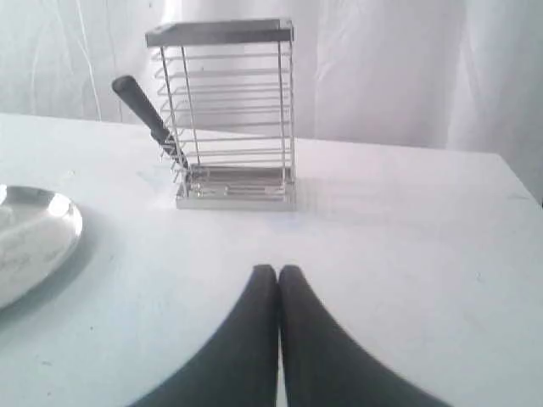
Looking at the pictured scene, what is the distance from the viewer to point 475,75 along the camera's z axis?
0.697m

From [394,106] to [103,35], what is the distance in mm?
549

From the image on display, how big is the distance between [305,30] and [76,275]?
525 millimetres

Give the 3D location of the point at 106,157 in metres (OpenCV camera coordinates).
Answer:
(-0.246, -0.042, 0.632)

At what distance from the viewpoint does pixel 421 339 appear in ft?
1.147

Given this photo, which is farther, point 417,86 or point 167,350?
point 417,86

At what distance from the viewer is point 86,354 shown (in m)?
0.319

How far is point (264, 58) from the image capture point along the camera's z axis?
2.386 ft

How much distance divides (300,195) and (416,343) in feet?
0.840

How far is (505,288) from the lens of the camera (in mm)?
413

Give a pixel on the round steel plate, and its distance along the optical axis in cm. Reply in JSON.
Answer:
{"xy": [34, 230], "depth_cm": 45.1}

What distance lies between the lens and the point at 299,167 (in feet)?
2.096

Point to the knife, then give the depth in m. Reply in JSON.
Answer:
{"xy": [151, 121], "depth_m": 0.468}

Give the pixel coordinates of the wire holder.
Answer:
(225, 111)

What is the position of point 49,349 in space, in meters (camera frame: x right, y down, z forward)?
(-0.167, 0.125, 0.320)

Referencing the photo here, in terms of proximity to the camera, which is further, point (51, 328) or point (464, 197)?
point (464, 197)

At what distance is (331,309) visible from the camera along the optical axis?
0.374m

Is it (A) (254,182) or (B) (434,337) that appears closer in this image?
(B) (434,337)

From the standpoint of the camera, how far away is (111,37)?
2.569 ft
